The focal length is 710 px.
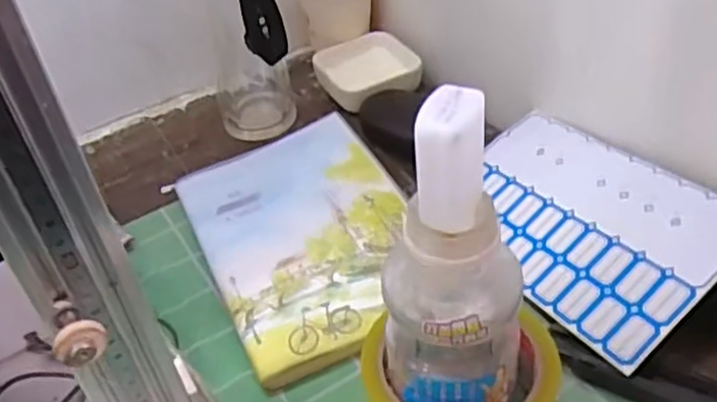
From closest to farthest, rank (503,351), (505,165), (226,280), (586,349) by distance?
1. (503,351)
2. (586,349)
3. (226,280)
4. (505,165)

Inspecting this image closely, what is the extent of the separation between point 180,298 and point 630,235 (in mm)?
288

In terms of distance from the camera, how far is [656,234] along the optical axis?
422mm

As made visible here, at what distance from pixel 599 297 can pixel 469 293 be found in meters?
0.147

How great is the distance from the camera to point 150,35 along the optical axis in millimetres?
632

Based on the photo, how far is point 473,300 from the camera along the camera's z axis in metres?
0.304

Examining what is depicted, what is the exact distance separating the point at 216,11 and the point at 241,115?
10.4cm

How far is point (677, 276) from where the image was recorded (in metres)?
0.400

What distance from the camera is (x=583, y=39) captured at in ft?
1.567

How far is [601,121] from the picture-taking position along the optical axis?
495mm

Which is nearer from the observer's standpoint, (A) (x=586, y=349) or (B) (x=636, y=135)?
(A) (x=586, y=349)

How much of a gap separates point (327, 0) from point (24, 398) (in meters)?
0.415

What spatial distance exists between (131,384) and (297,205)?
21.2cm

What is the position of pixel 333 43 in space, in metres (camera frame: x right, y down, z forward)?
(-0.024, -0.150, 0.670)

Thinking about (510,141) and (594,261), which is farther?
(510,141)

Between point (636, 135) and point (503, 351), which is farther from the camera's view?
point (636, 135)

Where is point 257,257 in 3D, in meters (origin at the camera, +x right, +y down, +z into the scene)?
(-0.069, 0.038, 0.479)

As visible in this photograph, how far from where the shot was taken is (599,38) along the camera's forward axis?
465 mm

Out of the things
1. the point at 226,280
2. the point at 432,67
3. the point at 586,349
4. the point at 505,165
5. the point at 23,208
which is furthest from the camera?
the point at 432,67

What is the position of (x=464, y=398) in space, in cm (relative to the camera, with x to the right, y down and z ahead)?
(4.9, 9.1, 33.4)

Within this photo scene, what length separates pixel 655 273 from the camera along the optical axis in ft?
1.338

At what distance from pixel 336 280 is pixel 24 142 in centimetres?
25.4

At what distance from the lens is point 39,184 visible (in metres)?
0.244
